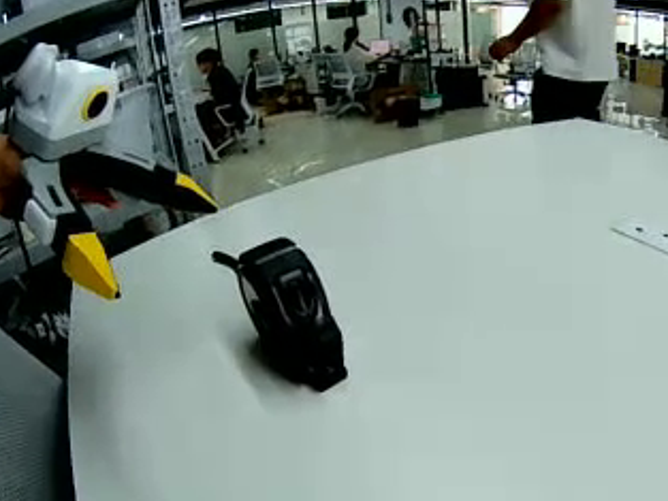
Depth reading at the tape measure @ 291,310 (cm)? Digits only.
29.6
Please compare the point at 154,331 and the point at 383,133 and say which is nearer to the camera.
point at 154,331
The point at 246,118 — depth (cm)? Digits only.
447.0
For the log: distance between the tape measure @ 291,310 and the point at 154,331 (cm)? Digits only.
18.9
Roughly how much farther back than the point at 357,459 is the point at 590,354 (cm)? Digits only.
3.7
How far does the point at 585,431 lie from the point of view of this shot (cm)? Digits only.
22.1
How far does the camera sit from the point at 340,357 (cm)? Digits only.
30.4
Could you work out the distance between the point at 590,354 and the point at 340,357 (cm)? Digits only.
18.0
